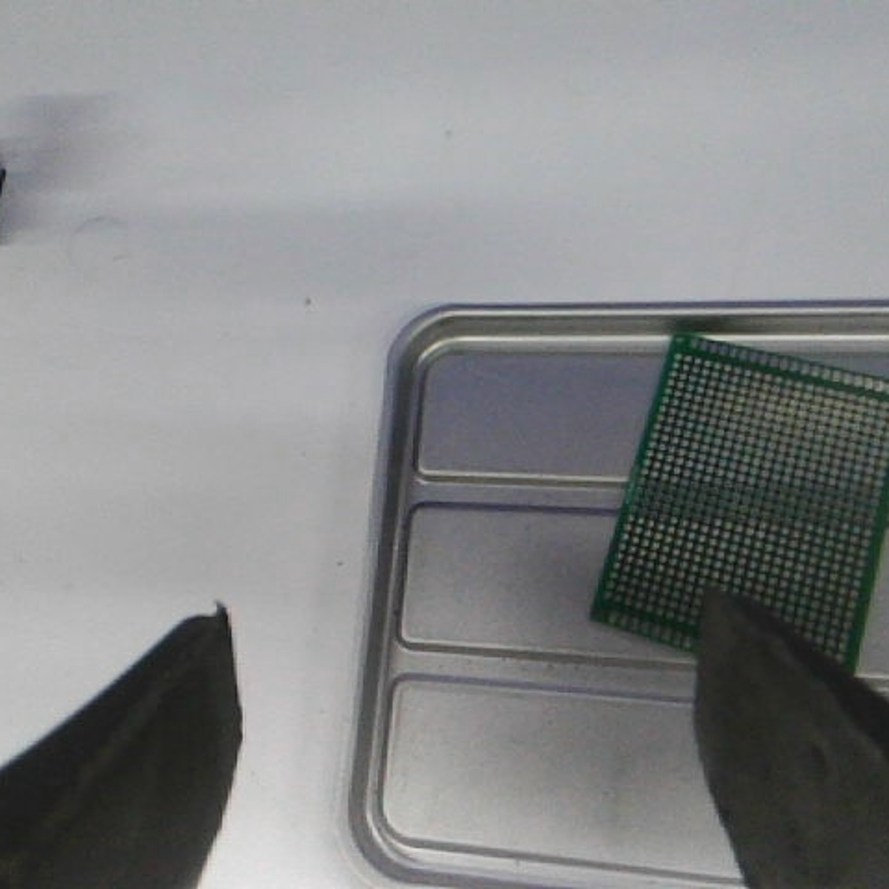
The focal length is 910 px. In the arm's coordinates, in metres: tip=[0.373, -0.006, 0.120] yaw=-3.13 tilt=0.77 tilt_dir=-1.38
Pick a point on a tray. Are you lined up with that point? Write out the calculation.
Tray: at (525, 754)
Where the gripper would land if it went straight down: (554, 732)
Gap right in the image ≈ -0.007 m
Gap up in the image ≈ -0.005 m
Image right, in the arm's axes = (cos(yaw), sin(yaw)) = (cos(-3.13), sin(-3.13)) = (-1.000, -0.012)
Image up, in the arm's axes = (-sin(yaw), cos(yaw)) = (0.012, -1.000)
Move = gap right × image right + gap up × image up = -0.007 × (-1.000, -0.012) + (-0.005) × (0.012, -1.000) = (0.007, 0.005) m
Target = tip + move = (0.373, -0.006) + (0.007, 0.005) = (0.380, -0.001) m
Distance to move = √(0.007² + 0.005²) = 0.009 m
Lined up (within 0.02 m)? 0.009 < 0.02, so yes
